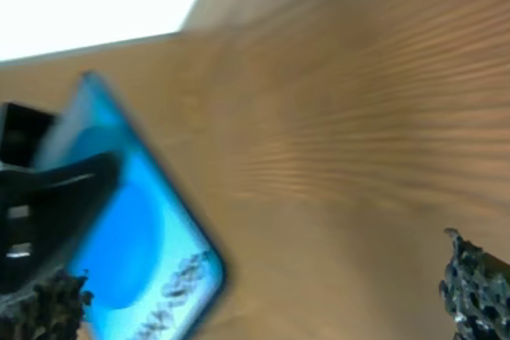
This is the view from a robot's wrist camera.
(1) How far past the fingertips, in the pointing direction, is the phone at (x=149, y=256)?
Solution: 6.8 cm
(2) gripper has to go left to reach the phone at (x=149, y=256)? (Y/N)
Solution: Y
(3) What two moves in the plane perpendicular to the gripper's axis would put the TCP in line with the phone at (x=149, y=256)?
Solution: 3.9 cm to the left, 4.8 cm down
